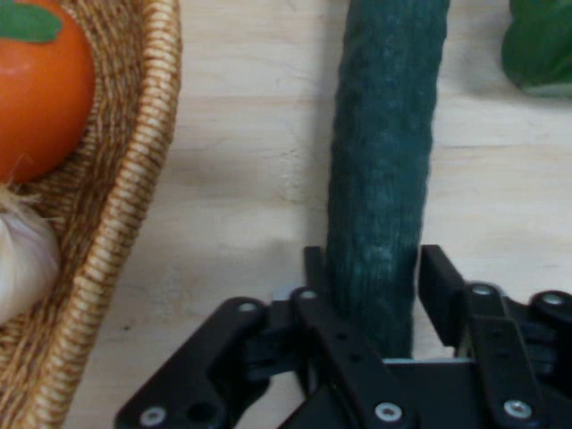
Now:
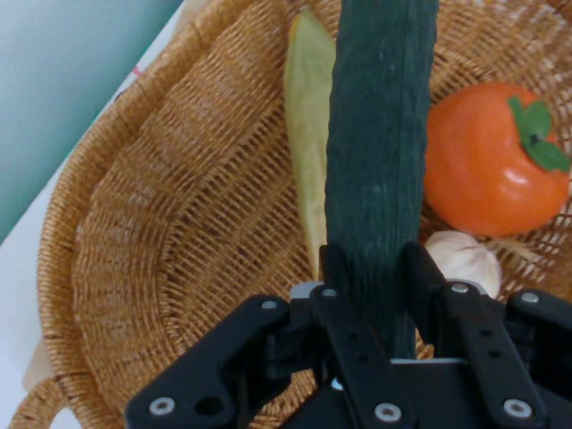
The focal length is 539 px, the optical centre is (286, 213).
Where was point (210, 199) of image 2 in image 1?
out of view
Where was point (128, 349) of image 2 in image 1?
out of view
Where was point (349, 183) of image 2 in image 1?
moved
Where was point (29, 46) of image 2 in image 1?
out of view
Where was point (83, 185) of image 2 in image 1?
out of view
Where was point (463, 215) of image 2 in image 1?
out of view
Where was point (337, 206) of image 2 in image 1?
moved
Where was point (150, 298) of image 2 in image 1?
out of view
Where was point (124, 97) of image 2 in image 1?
out of view
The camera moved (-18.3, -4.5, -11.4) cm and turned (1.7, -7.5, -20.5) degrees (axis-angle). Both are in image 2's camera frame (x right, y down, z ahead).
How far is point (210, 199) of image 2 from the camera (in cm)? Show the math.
Match in image 1: out of view, so can't triangulate
Estimated depth ≈ 35.1 cm
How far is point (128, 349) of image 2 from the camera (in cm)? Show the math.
Match in image 1: out of view, so can't triangulate
Estimated depth ≈ 32.3 cm
